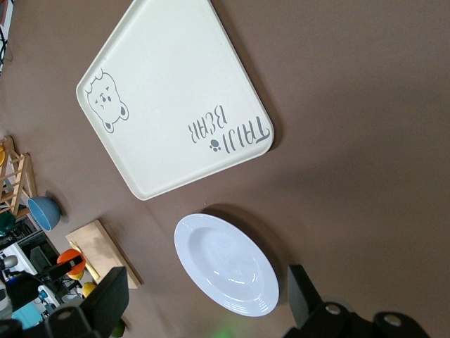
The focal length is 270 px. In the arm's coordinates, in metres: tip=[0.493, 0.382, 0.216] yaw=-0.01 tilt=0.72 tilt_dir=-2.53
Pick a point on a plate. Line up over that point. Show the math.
Plate: at (223, 262)
Going straight down, the gripper lands at: (322, 146)
Gap right in the picture ≈ -0.137 m
Gap up in the picture ≈ -0.265 m
Picture right, in the arm's axes = (cos(yaw), sin(yaw)) = (cos(-0.01), sin(-0.01)) = (1.000, -0.010)
Picture up, in the arm's axes = (-sin(yaw), cos(yaw)) = (0.010, 1.000)
Move = gap right × picture right + gap up × picture up = -0.137 × (1.000, -0.010) + (-0.265) × (0.010, 1.000) = (-0.140, -0.264) m
Target = tip + move = (0.493, 0.382) + (-0.140, -0.264) = (0.353, 0.118) m
Distance to move = √((-0.140)² + (-0.264)²) = 0.299 m
Lined up already (within 0.02 m)? 0.299 ≥ 0.02, so no
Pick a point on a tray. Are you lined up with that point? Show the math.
Tray: at (169, 101)
Going straight down, the gripper lands at: (322, 146)
Gap right in the picture ≈ -0.239 m
Gap up in the picture ≈ 0.020 m
Picture right, in the arm's axes = (cos(yaw), sin(yaw)) = (cos(-0.01), sin(-0.01)) = (1.000, -0.010)
Picture up, in the arm's axes = (-sin(yaw), cos(yaw)) = (0.010, 1.000)
Move = gap right × picture right + gap up × picture up = -0.239 × (1.000, -0.010) + 0.020 × (0.010, 1.000) = (-0.239, 0.022) m
Target = tip + move = (0.493, 0.382) + (-0.239, 0.022) = (0.254, 0.404) m
Distance to move = √((-0.239)² + 0.022²) = 0.240 m
Lined up (within 0.02 m)? 0.240 ≥ 0.02, so no
